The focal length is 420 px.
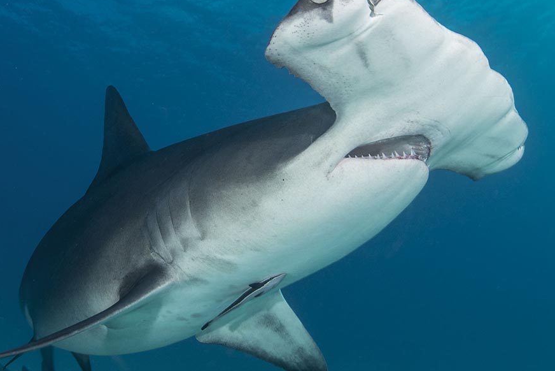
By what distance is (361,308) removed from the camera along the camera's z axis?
6474 centimetres

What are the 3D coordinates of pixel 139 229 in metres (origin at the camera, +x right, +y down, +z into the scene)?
(-0.83, 0.26, 2.55)

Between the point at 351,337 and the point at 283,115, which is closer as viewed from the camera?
the point at 283,115

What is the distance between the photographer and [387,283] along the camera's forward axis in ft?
209

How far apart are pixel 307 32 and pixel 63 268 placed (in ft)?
8.75

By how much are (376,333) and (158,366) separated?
40.7 m

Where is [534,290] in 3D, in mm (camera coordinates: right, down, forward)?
(41191, 16852, 69589)

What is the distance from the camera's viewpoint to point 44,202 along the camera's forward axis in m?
71.8

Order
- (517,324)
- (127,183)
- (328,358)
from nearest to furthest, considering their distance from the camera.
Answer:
(127,183)
(328,358)
(517,324)

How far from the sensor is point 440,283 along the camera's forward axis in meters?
67.0

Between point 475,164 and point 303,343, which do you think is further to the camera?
point 303,343

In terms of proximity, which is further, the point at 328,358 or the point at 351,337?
the point at 351,337

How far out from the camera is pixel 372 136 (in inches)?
70.7

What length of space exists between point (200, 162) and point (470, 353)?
192 ft

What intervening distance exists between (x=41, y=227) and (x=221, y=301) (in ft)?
255

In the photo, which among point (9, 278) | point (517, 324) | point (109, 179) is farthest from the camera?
point (517, 324)

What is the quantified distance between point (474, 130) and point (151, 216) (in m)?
1.79

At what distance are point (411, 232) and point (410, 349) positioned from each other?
13471mm

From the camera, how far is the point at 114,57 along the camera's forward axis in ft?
92.9

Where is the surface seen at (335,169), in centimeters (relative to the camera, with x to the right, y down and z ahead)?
(25, -7, 184)

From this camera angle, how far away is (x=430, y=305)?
6524 centimetres

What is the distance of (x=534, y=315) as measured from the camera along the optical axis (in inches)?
2595

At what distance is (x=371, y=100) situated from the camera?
65.1 inches
